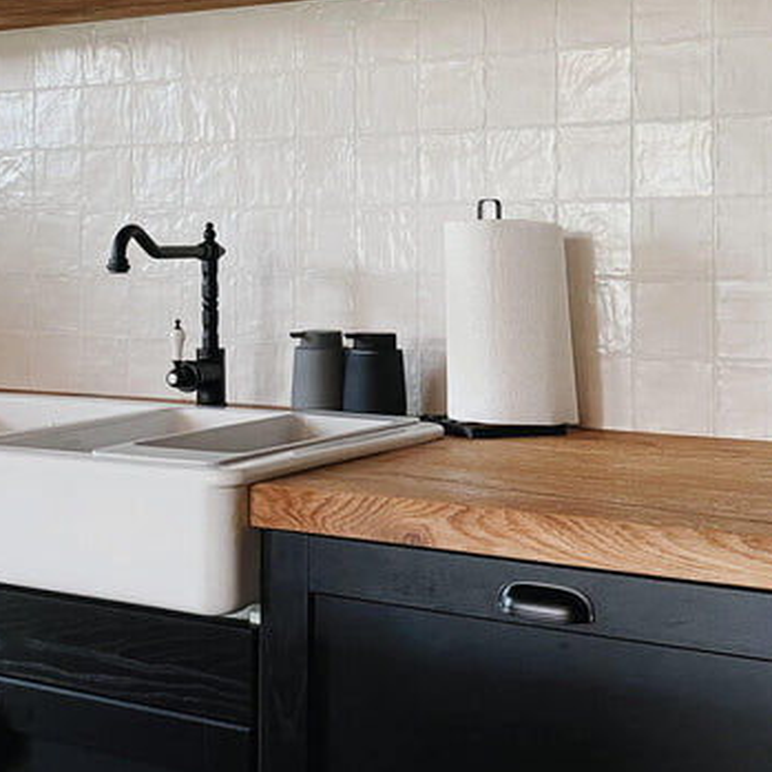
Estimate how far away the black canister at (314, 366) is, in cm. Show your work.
Opposite edges: (317, 329), (316, 411)
True size ~ 12.2 cm
Size in pixels = sqrt((317 - 316)**2 + (411 - 329)**2) = 82 px
Focal length ~ 1360 px
Depth = focal length * true size / size in pixels = 1360 * 12.2 / 82 = 202.3 cm
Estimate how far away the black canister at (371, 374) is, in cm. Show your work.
Opposite edges: (374, 332), (374, 414)
True size ~ 12.1 cm
Size in pixels = 414 - 332 = 82 px
Depth = focal length * true size / size in pixels = 1360 * 12.1 / 82 = 200.7 cm
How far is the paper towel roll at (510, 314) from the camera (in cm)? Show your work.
Opposite edges: (497, 200), (502, 428)
True size ~ 31.5 cm
Size in pixels = sqrt((502 - 497)**2 + (428 - 200)**2) = 228 px
Depth = focal length * true size / size in pixels = 1360 * 31.5 / 228 = 187.9 cm
